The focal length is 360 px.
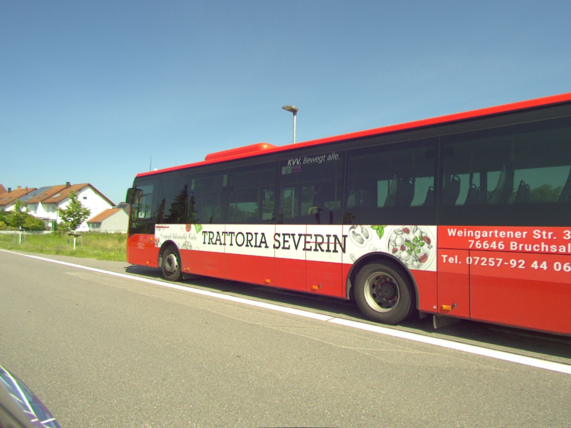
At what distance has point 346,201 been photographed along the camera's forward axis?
5761mm

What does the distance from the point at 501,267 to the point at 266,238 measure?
13.2ft

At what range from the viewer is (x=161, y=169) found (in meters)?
10.0

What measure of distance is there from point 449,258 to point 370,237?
1168mm

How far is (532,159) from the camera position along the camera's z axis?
5.76m

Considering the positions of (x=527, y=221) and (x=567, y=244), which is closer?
(x=567, y=244)

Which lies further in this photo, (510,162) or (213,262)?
(213,262)

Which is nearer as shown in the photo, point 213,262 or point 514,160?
point 514,160

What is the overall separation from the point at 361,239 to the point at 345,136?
5.54ft

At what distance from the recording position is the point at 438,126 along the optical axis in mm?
4808

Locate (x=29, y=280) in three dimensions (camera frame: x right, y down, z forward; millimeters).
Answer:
(-6566, 1669, 9451)

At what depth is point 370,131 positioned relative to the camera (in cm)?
556

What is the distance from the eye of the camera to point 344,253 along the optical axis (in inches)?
223

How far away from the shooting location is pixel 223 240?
7751 mm

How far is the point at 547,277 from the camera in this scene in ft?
12.5

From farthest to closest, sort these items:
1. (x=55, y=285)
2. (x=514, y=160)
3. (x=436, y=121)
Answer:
(x=55, y=285), (x=514, y=160), (x=436, y=121)

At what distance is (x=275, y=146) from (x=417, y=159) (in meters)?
2.92

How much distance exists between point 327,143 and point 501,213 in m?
2.93

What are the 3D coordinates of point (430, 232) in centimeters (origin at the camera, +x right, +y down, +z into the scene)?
(196, 24, 472)

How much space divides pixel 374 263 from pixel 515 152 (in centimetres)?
309

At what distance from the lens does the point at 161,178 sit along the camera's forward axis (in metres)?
9.89

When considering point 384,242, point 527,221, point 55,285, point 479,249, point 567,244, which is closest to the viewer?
point 567,244

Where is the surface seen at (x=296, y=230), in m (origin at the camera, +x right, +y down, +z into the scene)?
(0.20, 0.30, 6.37)
